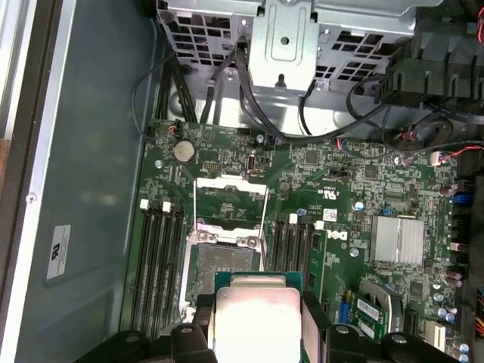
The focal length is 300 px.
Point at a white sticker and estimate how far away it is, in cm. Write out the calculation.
Pixel: (58, 252)
Opposite edges: (54, 277), (63, 225)
Apparent span = √((63 − 54)² + (277 − 225)²) = 53 px
Real span ≈ 3.0 cm
Depth = focal length × real span / apparent span = 300 × 3.0 / 53 = 17.0 cm
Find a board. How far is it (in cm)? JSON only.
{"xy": [339, 174], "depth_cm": 28.4}
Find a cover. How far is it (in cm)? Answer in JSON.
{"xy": [230, 183], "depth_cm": 28.8}
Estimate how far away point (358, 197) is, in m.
0.286
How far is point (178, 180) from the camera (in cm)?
28.8
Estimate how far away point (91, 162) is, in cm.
19.4
